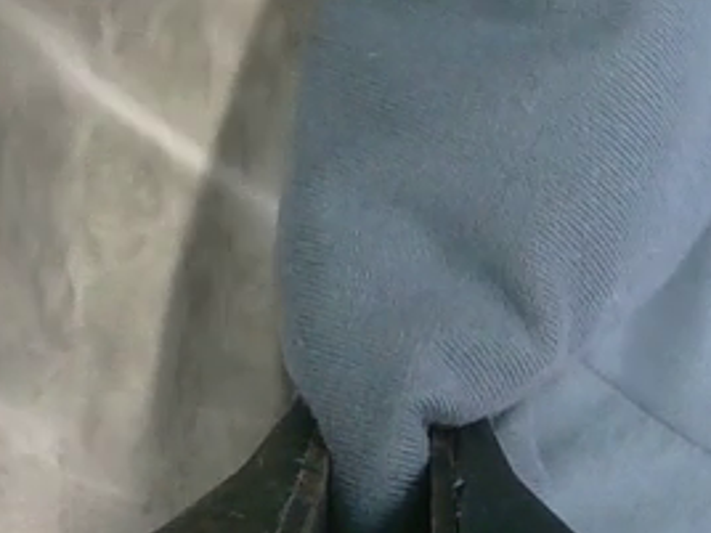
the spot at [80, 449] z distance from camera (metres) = 0.17
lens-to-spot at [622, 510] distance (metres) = 0.18
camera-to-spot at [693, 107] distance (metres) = 0.13
